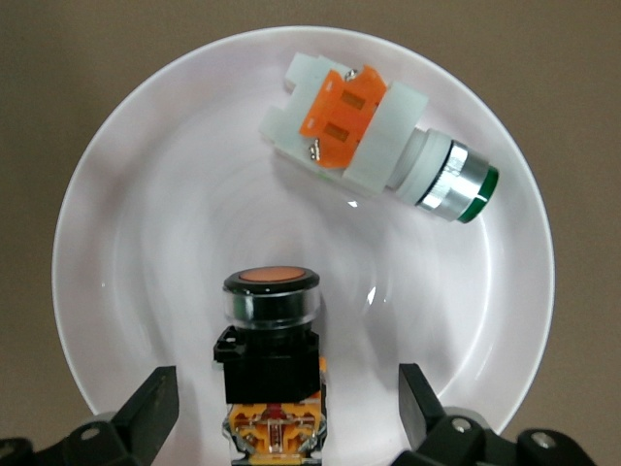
What's the range from the camera to the plate located at (147,244)? Report lengths in millimetres.
152mm

what depth is the switch located at (288,402) at
Report lengths in millimetres.
129mm

What is the direct line distance between the plate located at (147,244) and the switch located at (288,402)? Report lengths in millimetres.
83mm

Taking depth into account, what's the distance between the surface at (375,155) and the surface at (333,445)? Report lengths in millimetres.
116mm

Which sits further from the lens, the surface at (375,155) or the surface at (333,445)?
The surface at (333,445)

what depth is the surface at (379,380) at
Report lengths in millimetres.
152mm

